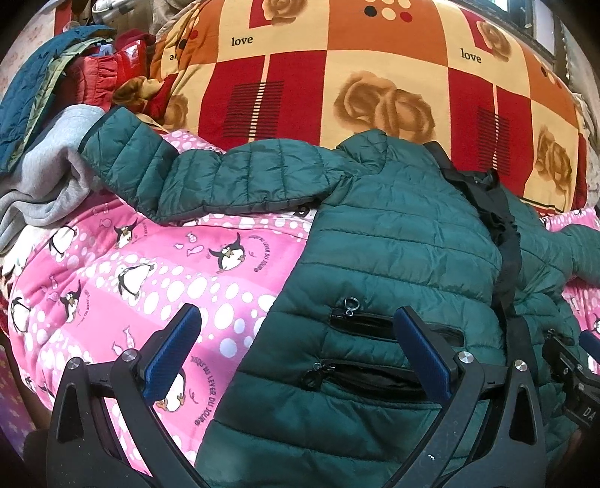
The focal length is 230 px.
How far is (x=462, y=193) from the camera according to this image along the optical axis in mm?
287

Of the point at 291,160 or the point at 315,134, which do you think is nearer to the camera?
the point at 291,160

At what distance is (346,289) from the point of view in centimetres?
17.6

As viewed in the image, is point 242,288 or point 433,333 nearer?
point 433,333

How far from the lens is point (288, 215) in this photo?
271 millimetres

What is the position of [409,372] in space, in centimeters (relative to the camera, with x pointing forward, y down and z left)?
(12.6, 8.6, -7.6)

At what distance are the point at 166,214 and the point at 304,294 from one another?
0.690ft

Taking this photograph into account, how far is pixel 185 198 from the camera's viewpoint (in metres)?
0.26

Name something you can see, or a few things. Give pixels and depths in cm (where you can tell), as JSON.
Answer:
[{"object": "big orange-and-red rose quilt", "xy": [356, 75], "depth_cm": 34.8}, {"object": "pink penguin bedspread", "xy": [113, 270], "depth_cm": 20.8}, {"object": "zip pockets", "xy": [360, 323], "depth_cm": 15.5}, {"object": "grey garment", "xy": [41, 180]}]

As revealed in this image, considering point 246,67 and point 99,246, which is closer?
point 99,246

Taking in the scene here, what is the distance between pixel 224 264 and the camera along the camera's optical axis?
0.23 meters

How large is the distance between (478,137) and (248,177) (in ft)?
1.50

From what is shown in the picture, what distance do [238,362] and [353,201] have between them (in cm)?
19.7

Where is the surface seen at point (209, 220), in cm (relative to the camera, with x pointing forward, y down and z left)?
(26.8, -3.1, 10.8)

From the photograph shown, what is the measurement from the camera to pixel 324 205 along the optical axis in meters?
0.25

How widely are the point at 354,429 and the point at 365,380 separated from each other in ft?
0.11

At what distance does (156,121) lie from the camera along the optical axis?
1.364 ft

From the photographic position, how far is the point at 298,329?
6.00 inches
